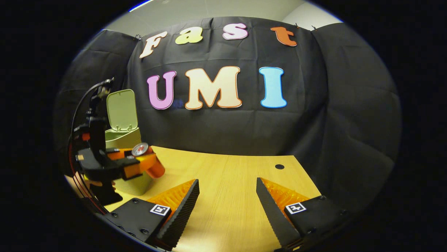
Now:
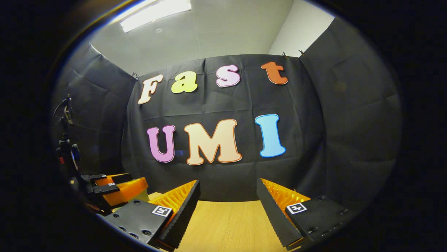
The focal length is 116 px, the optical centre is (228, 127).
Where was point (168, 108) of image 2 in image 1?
[170, 57]
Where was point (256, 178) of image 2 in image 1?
[254, 128]
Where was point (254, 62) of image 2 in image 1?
[264, 24]
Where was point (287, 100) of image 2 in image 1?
[294, 59]
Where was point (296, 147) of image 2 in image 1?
[298, 104]
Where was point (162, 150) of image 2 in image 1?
[160, 96]
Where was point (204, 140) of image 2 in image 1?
[205, 84]
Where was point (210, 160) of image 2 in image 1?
[209, 104]
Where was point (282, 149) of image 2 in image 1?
[284, 102]
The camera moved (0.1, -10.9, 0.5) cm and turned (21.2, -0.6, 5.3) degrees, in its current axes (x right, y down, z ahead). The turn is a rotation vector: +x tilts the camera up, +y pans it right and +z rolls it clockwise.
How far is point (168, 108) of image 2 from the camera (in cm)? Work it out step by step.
In image 1: (170, 57)
Lens distortion: too large to triangulate
Depth by eye ≈ 79.8 cm
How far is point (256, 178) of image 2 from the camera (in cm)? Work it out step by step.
In image 1: (254, 128)
Lens distortion: too large to triangulate
Depth by eye ≈ 62.8 cm
